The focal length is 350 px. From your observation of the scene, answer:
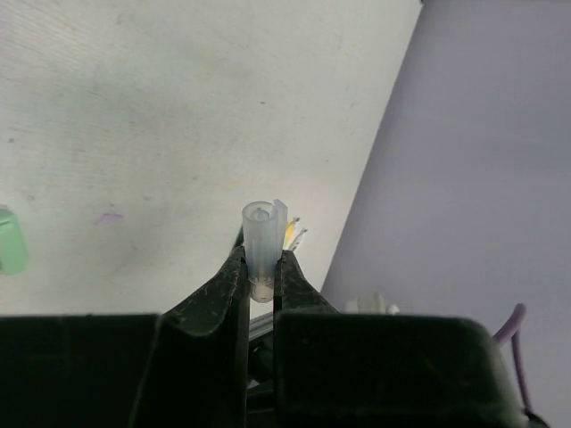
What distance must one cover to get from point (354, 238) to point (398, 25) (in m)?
0.457

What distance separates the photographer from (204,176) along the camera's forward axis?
1.298 feet

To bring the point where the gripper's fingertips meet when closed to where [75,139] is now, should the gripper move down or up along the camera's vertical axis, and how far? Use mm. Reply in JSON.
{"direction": "up", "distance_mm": 77}

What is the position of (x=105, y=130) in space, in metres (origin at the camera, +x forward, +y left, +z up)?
(0.286, 0.142, 0.071)

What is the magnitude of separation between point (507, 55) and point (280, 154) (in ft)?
1.707

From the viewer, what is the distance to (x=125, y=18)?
26.6 centimetres

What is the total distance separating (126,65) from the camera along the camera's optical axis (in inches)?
11.00

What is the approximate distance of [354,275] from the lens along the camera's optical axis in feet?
2.779

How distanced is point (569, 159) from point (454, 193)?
195 millimetres

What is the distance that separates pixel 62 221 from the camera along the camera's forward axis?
28.5 centimetres

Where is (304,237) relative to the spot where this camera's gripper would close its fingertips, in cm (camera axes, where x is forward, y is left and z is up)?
(51.6, -5.4, -2.1)

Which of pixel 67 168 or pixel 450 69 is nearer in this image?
pixel 67 168

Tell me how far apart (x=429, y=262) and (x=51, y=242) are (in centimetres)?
69.9

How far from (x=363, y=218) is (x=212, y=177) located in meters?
0.507

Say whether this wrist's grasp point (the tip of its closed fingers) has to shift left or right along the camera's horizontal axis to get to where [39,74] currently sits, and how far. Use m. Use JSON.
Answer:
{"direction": "left", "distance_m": 0.157}

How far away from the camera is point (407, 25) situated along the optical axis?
2.268 feet

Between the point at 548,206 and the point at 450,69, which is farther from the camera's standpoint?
the point at 450,69

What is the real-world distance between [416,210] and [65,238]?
676mm

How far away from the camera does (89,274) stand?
32.3 centimetres

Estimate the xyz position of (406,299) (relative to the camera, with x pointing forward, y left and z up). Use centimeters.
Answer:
(78.2, -28.6, -18.3)

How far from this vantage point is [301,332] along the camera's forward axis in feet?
0.109

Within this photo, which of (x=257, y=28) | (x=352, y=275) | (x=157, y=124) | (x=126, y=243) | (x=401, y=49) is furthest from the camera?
(x=352, y=275)

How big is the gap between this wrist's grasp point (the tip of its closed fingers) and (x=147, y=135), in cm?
22.4

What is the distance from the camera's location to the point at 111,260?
0.337 meters

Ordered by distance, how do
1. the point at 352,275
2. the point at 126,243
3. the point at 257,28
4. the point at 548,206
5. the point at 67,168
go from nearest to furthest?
1. the point at 67,168
2. the point at 126,243
3. the point at 257,28
4. the point at 548,206
5. the point at 352,275

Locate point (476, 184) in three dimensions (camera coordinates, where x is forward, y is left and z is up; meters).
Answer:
(0.701, -0.400, 0.067)

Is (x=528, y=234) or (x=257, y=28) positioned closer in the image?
(x=257, y=28)
